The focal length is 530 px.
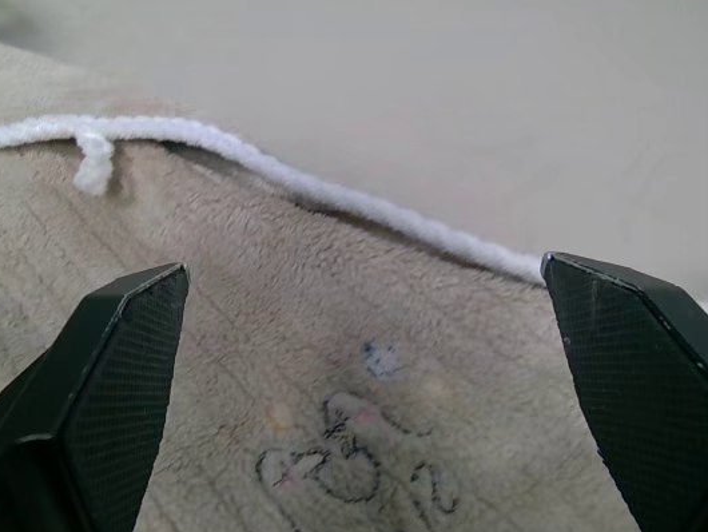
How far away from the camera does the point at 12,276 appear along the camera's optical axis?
17.7 centimetres

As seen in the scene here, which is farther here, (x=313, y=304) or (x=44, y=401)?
(x=313, y=304)

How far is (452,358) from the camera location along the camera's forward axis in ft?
0.507

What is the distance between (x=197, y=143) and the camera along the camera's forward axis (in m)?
0.206

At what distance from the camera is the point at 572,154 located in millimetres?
217

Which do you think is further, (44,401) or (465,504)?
(465,504)

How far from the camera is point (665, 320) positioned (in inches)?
2.83

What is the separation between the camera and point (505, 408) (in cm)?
14.6

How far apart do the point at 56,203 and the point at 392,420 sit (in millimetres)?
152

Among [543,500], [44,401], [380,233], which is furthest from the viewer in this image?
[380,233]

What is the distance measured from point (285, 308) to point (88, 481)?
10.5 centimetres

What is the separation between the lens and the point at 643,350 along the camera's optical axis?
0.075 meters

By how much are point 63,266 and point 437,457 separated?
0.451 feet

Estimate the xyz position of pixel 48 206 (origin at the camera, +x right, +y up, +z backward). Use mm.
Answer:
(-119, 23, -198)

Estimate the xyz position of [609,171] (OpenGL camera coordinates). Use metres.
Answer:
(0.099, 0.037, -0.208)

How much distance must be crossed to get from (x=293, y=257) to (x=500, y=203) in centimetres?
7.9

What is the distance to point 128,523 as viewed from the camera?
0.235 feet

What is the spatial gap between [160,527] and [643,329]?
0.112 meters

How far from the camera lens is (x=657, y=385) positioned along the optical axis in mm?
72

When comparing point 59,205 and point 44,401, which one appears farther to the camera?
point 59,205

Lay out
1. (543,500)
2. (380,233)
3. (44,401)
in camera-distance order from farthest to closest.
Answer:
1. (380,233)
2. (543,500)
3. (44,401)

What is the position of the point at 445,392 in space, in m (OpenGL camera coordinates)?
(0.025, -0.035, -0.149)

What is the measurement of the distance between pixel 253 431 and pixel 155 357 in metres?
0.065
